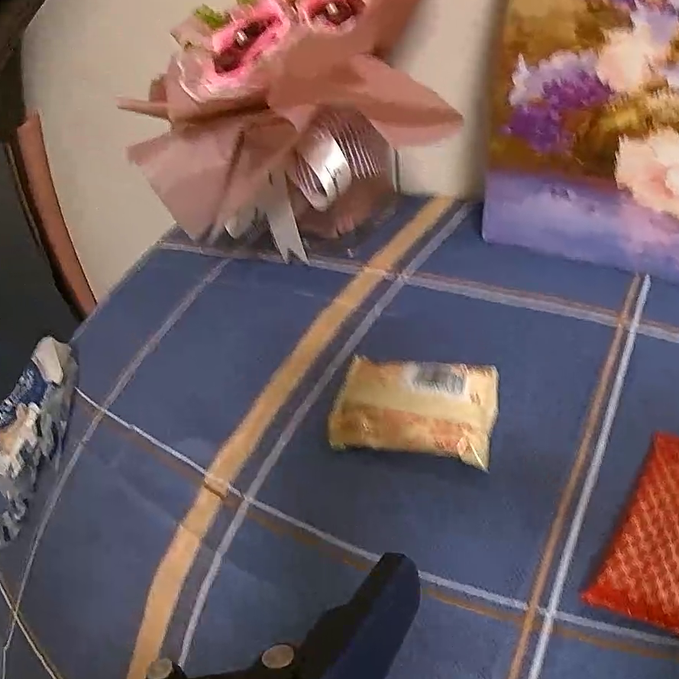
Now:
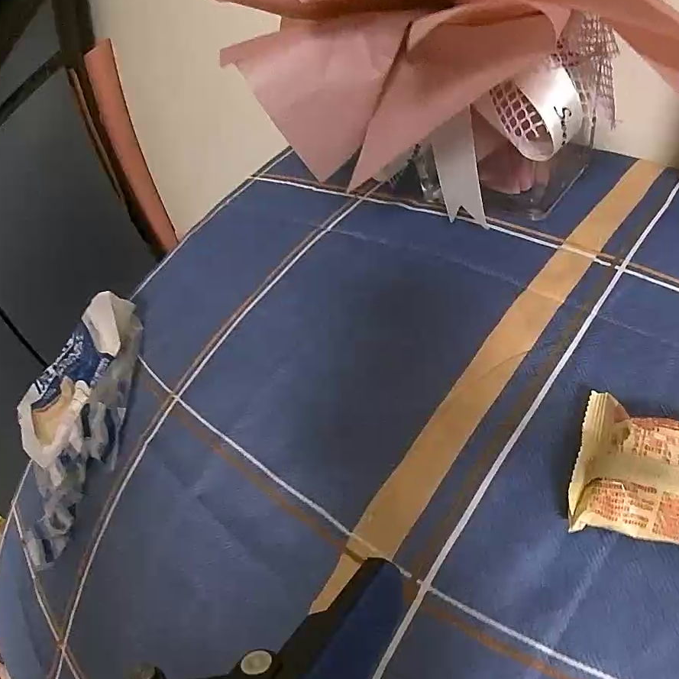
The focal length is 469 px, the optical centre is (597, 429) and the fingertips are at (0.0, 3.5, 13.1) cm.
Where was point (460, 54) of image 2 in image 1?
[269, 142]
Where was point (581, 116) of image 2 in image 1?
[350, 173]
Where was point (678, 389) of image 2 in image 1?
[428, 352]
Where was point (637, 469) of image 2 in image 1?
[365, 394]
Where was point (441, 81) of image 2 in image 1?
[260, 161]
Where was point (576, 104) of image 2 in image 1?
[344, 165]
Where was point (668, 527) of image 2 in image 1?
[390, 435]
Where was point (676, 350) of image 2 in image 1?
[433, 327]
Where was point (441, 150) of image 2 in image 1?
[269, 210]
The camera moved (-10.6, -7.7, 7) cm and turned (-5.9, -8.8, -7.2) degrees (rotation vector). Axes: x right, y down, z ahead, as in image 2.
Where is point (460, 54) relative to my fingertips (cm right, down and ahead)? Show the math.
Match in image 1: (269, 142)
Lens distortion: too large to triangulate
Estimated depth ≈ 15.6 cm
Right of the camera ≈ -6.2 cm
Down from the camera ≈ -17.1 cm
From the fingertips = (right, down, depth) - fingertips = (-6.2, -17.1, 15.6) - (0.0, 3.5, 13.1) = (-6.2, -20.6, 2.5) cm
Would the fingertips close on that exact spot? no
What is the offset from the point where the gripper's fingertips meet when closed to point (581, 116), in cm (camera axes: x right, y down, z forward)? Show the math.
Match in image 1: (350, 173)
Lens distortion: too large to triangulate
Estimated depth ≈ 20.2 cm
Right of the camera ≈ -0.8 cm
Down from the camera ≈ -16.1 cm
From the fingertips = (right, down, depth) - fingertips = (-0.8, -16.1, 20.2) - (0.0, 3.5, 13.1) = (-0.8, -19.6, 7.1) cm
Would the fingertips close on that exact spot? no
